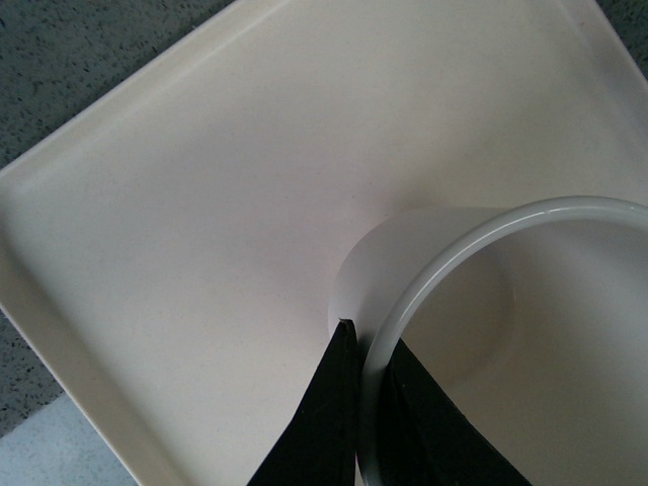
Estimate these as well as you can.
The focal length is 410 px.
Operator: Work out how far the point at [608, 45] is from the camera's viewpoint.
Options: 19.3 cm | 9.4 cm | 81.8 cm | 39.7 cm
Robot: 19.3 cm
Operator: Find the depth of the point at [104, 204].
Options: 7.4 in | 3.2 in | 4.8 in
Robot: 7.4 in
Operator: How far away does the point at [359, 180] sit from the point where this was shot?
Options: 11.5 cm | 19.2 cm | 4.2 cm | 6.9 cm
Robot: 19.2 cm
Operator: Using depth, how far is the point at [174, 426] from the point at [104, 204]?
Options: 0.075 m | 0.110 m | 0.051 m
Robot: 0.110 m
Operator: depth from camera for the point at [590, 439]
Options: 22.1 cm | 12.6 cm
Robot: 12.6 cm
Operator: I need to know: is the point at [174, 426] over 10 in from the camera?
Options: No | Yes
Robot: No
